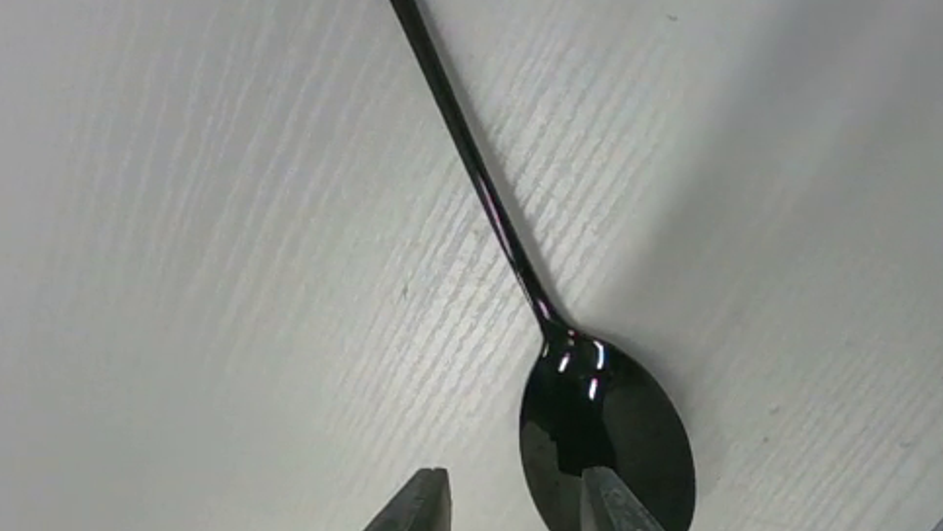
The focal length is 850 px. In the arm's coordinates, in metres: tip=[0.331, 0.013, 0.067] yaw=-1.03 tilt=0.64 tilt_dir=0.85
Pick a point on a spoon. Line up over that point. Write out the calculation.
Spoon: pixel (600, 416)
Going straight down, the gripper lands at: (562, 405)
Offset right in the image ≈ 0.009 m
Offset up in the image ≈ -0.002 m
Image right, in the arm's axes = (cos(yaw), sin(yaw)) = (cos(-1.03), sin(-1.03)) = (0.515, -0.857)
Image up, in the arm's axes = (-sin(yaw), cos(yaw)) = (0.857, 0.515)
Move = offset right × image right + offset up × image up = 0.009 × (0.515, -0.857) + (-0.002) × (0.857, 0.515) = (0.003, -0.009) m
Target = tip + move = (0.331, 0.013) + (0.003, -0.009) = (0.334, 0.004) m
Distance to move = √(0.003² + (-0.009)²) = 0.009 m
Already lined up (within 0.02 m)? 0.009 < 0.02, so yes
